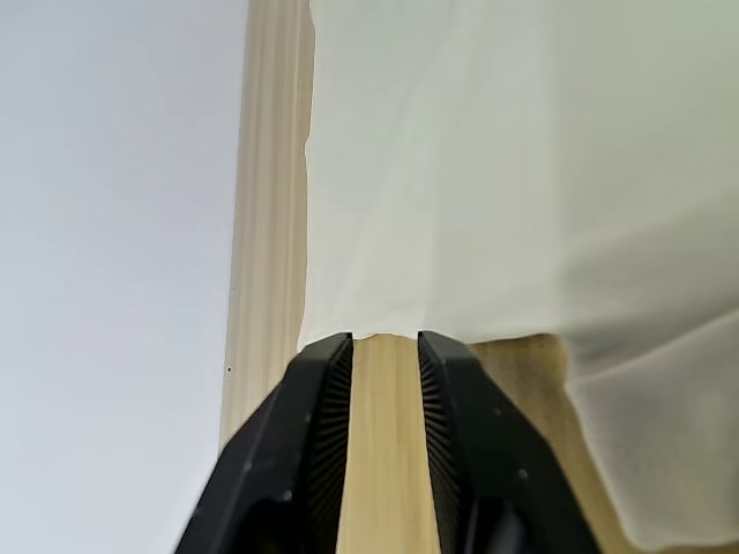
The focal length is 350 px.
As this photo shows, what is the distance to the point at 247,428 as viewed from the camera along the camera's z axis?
61mm

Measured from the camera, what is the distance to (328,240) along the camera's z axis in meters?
0.223

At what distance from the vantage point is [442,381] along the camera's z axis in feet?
0.222

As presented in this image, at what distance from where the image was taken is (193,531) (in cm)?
4.9

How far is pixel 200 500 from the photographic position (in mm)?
53

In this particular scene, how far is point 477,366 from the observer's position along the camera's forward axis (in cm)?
7.0
